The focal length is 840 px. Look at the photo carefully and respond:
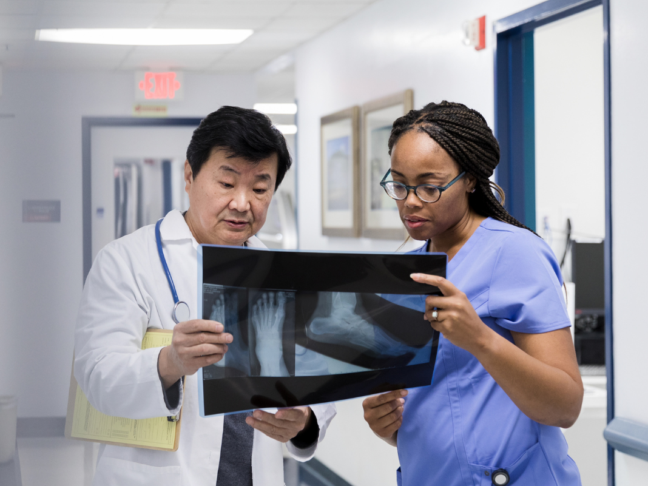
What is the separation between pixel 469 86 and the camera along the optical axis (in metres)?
3.56

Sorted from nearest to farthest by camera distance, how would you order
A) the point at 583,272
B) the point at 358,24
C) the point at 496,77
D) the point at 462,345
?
the point at 462,345 → the point at 496,77 → the point at 583,272 → the point at 358,24

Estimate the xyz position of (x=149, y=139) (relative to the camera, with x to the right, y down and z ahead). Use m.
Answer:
(-1.37, -0.82, 6.54)

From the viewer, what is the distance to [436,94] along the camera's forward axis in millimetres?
3841

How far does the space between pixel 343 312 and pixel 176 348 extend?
0.19 meters

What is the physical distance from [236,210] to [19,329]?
73cm

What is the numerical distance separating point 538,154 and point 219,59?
263 cm

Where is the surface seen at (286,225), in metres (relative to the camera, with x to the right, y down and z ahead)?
(-0.36, -0.16, 7.88)

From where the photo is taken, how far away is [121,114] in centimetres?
630

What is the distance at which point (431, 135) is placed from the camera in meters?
1.21

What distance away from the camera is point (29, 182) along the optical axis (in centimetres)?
43

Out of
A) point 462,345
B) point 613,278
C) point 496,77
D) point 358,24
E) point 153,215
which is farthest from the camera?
point 153,215

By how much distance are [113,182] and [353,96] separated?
245 centimetres

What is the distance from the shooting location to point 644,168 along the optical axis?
251 cm

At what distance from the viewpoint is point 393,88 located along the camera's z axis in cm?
430

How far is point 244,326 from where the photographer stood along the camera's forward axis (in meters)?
0.87

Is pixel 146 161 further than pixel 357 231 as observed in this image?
Yes

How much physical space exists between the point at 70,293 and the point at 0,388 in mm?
69

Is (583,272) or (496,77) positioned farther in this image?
(583,272)

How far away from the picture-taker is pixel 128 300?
1079mm

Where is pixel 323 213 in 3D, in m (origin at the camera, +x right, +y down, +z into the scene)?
(-0.01, -0.18, 5.24)

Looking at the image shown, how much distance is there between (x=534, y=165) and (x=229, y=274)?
2.71 m

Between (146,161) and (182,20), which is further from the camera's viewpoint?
(146,161)
